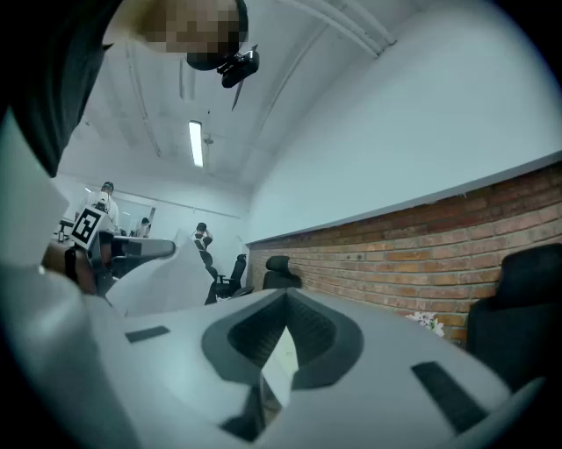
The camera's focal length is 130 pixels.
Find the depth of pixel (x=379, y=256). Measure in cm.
Approximately 63.7 centimetres
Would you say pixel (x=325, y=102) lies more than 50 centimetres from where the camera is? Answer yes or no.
Yes
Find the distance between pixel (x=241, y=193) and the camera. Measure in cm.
Approximately 389.1 centimetres
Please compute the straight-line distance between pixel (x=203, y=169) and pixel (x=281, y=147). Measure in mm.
Approximately 2468 millimetres
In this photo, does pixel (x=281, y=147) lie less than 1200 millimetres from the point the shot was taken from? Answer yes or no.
No
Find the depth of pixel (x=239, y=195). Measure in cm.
Approximately 386.1 centimetres
